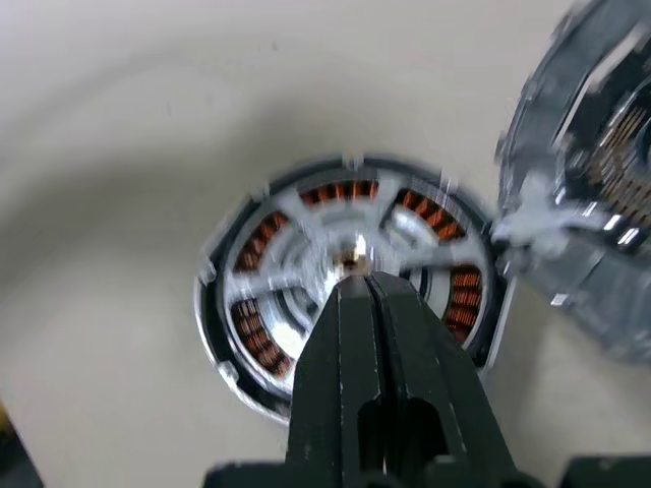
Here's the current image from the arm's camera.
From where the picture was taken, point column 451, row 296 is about 116 millimeters away.
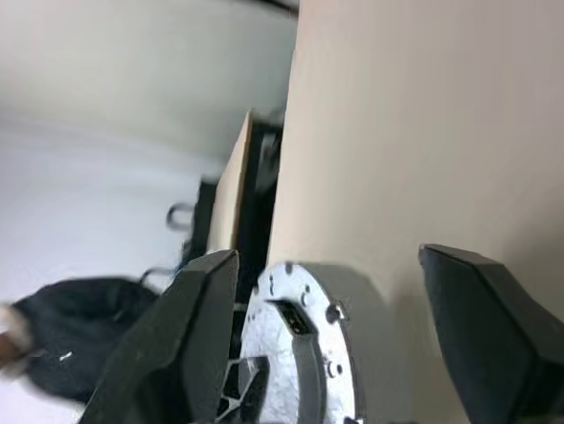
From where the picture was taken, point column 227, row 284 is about 90 millimeters away.
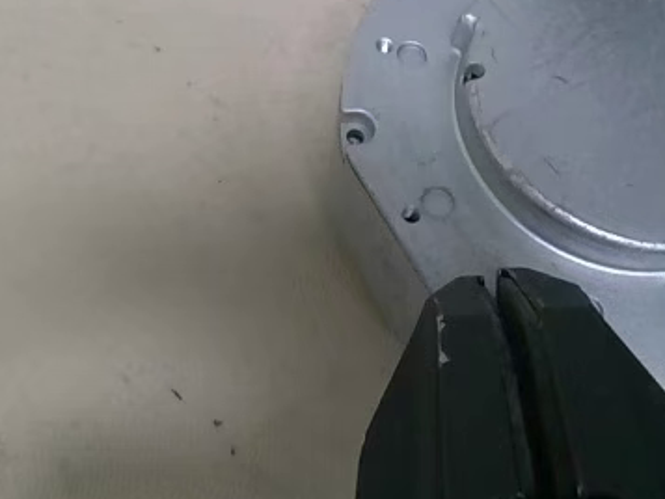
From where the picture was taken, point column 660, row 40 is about 124 millimeters away.
